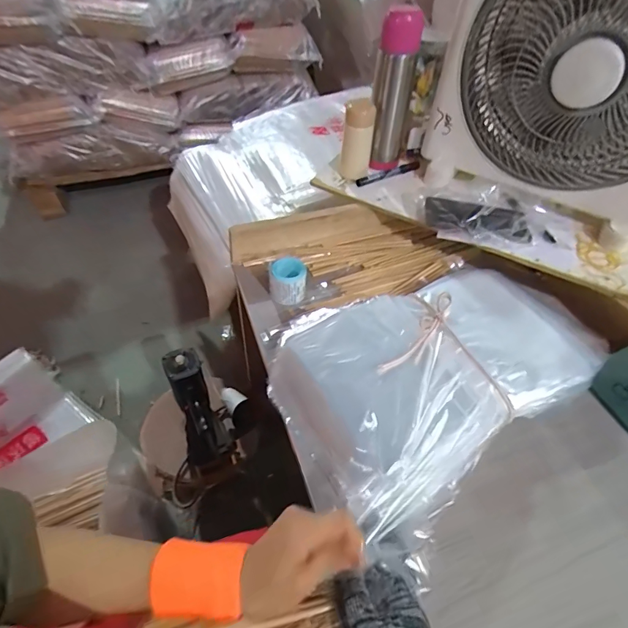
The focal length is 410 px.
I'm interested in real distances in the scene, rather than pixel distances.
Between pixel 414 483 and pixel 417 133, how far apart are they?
0.599 meters

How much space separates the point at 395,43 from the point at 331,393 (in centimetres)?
53.0

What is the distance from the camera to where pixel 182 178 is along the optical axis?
3.509 ft

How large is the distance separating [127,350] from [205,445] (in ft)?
1.470

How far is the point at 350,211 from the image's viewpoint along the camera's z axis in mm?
689

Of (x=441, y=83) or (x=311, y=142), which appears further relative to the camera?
(x=311, y=142)

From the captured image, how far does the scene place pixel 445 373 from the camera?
0.487 meters

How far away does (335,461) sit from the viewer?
18.30 inches

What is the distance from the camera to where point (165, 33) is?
1.223 m

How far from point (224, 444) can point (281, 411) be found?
1.131 feet

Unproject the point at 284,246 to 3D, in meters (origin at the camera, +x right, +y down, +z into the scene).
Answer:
(-0.049, -0.113, 0.697)

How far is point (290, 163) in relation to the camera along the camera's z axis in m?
0.999

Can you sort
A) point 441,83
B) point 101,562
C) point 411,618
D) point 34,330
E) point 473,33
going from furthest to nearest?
point 34,330 → point 441,83 → point 473,33 → point 101,562 → point 411,618

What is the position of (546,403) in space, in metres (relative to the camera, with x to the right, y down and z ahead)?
(0.281, 0.108, 0.497)

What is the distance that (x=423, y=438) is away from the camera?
17.46 inches

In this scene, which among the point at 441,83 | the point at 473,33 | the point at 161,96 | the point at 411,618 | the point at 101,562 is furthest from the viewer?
the point at 161,96

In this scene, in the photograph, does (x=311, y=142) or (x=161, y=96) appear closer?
(x=311, y=142)

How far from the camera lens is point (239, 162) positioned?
1022mm

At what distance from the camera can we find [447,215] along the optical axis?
0.613m

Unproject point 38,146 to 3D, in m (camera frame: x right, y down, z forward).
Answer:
(-0.899, -0.546, 1.343)

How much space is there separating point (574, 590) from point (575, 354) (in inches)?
10.63

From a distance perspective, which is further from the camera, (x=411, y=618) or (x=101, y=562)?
(x=101, y=562)

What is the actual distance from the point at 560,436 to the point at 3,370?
1192 mm
